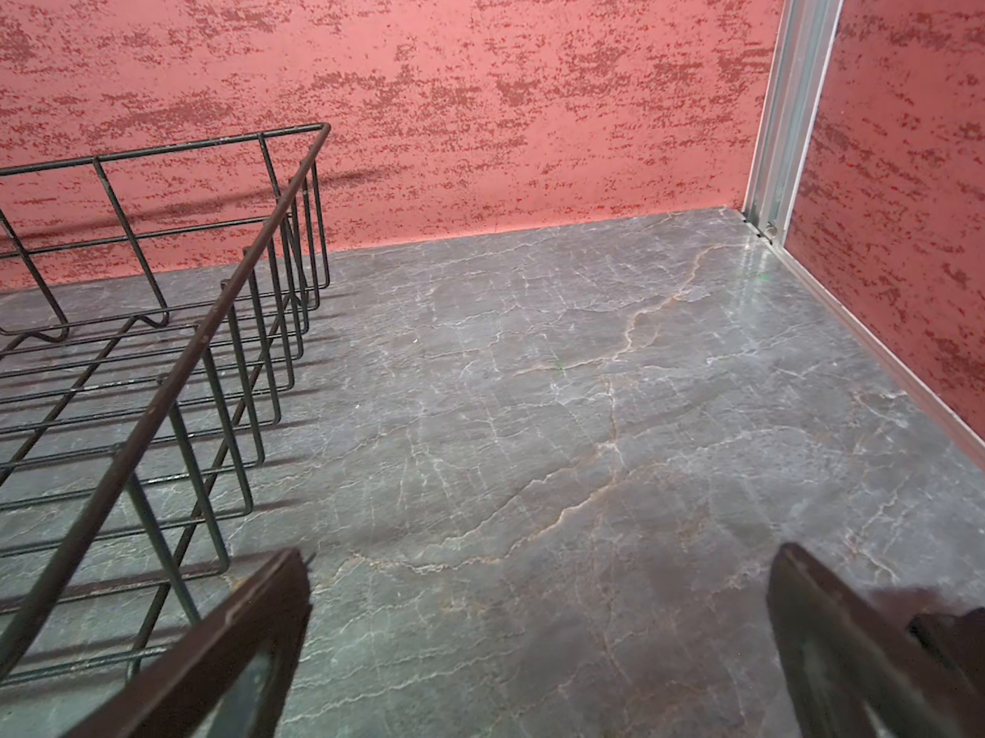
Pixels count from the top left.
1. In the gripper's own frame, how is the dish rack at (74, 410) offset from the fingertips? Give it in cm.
29.3 cm to the left, 10.6 cm down, 18.6 cm forward.
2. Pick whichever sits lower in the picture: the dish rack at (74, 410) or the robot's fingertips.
The robot's fingertips.
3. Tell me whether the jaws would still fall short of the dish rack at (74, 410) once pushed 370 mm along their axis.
No.
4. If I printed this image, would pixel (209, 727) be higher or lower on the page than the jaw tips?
Lower.
